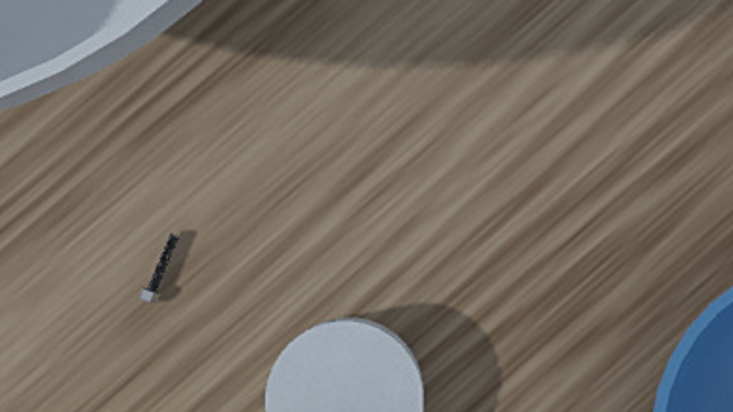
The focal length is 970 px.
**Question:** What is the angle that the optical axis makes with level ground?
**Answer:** approx. 86 degrees

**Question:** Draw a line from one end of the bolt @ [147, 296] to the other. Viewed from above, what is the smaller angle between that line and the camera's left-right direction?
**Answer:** approx. 68 degrees

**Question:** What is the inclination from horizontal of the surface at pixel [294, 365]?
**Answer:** approx. 0 degrees

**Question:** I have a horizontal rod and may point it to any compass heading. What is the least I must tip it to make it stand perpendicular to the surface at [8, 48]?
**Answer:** approx. 39 degrees

